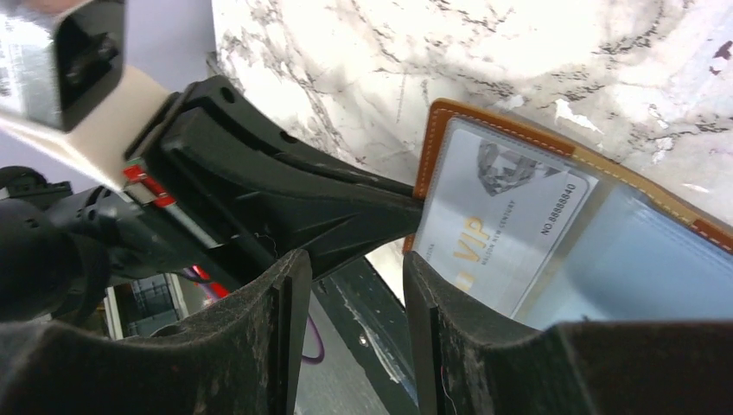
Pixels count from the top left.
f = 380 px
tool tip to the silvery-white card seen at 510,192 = 3 in
